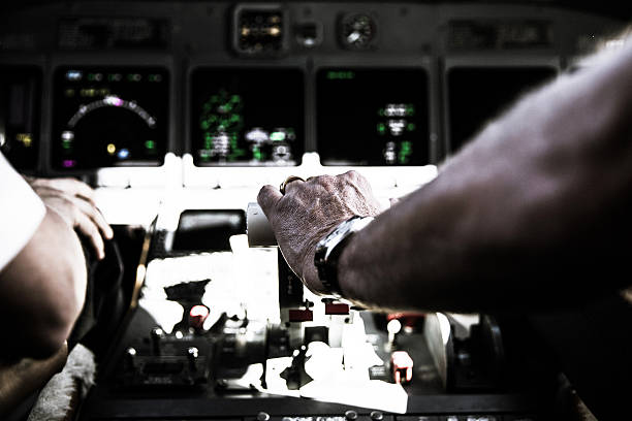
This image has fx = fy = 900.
(1) I'm about to grab the display screen near <109, 117>. How wide is it in m? Reply in plain English.
Solution: The physical width of the display screen near <109, 117> comes out to 0.175 m.
(2) dist the wristwatch near <335, 252> to the display screen near <109, 117> in m? Reply in plain English.
Solution: Measured point to point, the wristwatch near <335, 252> and the display screen near <109, 117> are 0.699 m apart.
(3) Which sits further from the lens, the display screen near <109, 117> or the wristwatch near <335, 252>? Reply in plain English.
Solution: Between the wristwatch near <335, 252> and the display screen near <109, 117>, the object deeper in the scene is the display screen.
